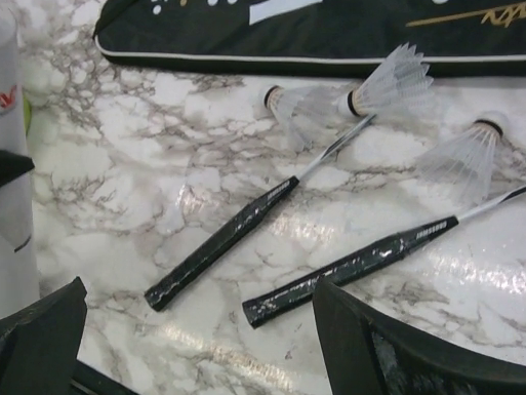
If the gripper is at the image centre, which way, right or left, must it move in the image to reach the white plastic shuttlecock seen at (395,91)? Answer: Right
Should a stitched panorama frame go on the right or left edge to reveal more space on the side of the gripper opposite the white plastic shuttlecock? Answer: Left
